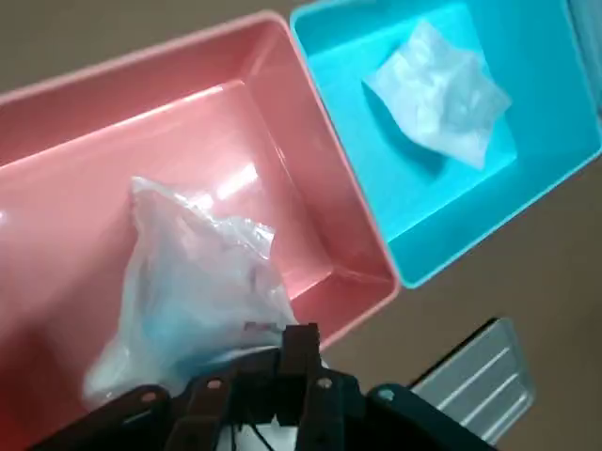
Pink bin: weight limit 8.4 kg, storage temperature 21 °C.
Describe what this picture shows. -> A robot's black gripper is over two open bins, one pink and one blue, each with a piece of crumpled plastic packaging in it.
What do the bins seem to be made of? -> Smooth, shiny plastic
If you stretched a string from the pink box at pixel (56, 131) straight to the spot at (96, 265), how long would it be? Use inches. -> 4.6 inches.
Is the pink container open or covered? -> The pink container is open at the top.
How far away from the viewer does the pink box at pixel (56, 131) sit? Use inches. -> 10.9 inches.
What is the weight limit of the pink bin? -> The pink bin's weight limit is 8.4 kg.
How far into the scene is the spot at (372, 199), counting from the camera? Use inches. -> 16.9 inches.
